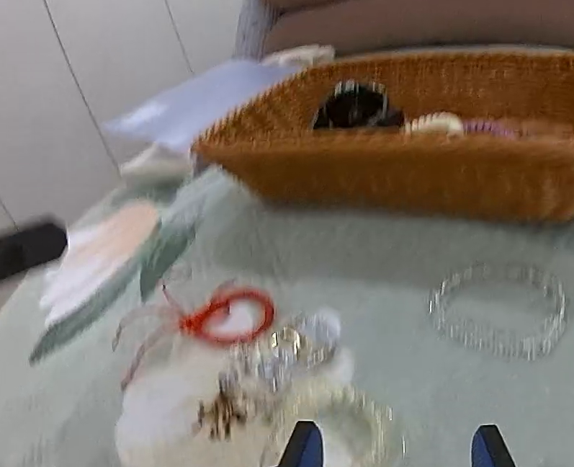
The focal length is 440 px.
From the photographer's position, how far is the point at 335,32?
684 mm

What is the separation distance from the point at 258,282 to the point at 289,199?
0.080 meters

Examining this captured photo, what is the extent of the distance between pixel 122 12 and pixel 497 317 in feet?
4.524

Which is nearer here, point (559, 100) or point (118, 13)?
point (559, 100)

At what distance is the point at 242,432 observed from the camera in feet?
0.583

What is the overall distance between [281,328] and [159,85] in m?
1.298

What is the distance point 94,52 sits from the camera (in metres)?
1.130

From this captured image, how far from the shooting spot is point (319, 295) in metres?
0.232

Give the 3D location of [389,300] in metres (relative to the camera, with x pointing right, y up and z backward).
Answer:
(0.050, -0.033, -0.210)

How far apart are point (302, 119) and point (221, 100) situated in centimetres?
17.4

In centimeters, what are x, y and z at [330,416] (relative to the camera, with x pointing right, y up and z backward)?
(1.6, -7.4, -17.0)

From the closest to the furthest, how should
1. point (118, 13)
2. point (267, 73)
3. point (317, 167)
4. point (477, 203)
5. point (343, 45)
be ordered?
point (477, 203) → point (317, 167) → point (267, 73) → point (343, 45) → point (118, 13)

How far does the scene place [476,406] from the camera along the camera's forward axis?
0.147m

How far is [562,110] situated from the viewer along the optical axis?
287 millimetres

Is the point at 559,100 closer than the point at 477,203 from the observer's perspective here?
No

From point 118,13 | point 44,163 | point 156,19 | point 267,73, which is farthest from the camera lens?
point 156,19

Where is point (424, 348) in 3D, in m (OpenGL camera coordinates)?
(0.059, -0.049, -0.179)

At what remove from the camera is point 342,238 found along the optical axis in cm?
26.6

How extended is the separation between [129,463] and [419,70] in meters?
0.354

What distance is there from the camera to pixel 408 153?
0.690 ft

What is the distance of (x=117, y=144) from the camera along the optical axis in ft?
4.065

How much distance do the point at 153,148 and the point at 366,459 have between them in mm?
521
